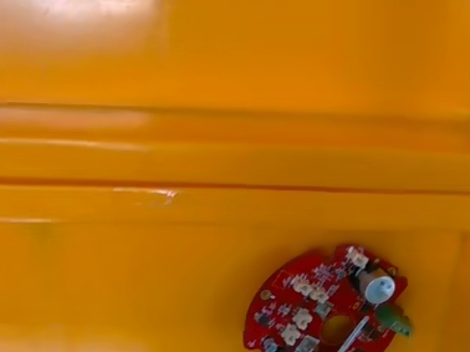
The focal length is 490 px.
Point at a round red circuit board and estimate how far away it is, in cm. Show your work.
Location: (291, 319)
Endpoints: (243, 336), (396, 299)
Size in the image = sqrt((396 - 243)^2 + (336 - 299)^2) = 157 px
True size ≈ 8.7 cm
Distance from the camera = focal length * true size / size in the image = 490 * 8.7 / 157 = 27.2 cm
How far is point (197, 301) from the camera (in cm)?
26.9
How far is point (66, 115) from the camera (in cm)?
23.0
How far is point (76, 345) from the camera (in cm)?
27.5
